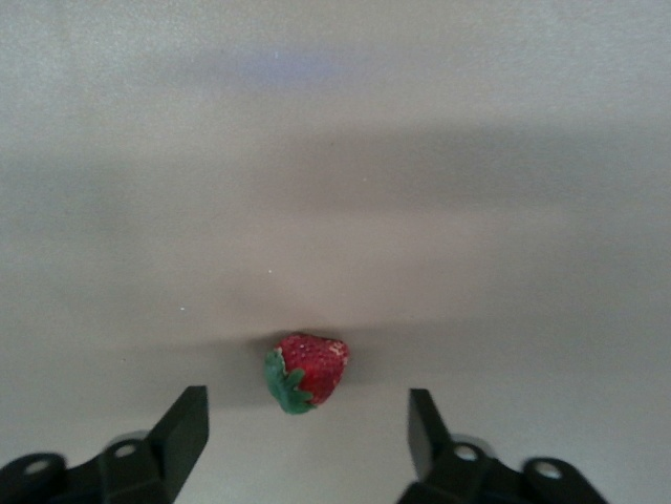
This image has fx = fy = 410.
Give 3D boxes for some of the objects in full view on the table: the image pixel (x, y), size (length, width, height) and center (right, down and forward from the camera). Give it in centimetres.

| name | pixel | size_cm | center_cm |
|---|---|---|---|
| red strawberry | [303, 370] | [3.4, 2.4, 2.7] | [-1.2, 5.0, 17.4] |

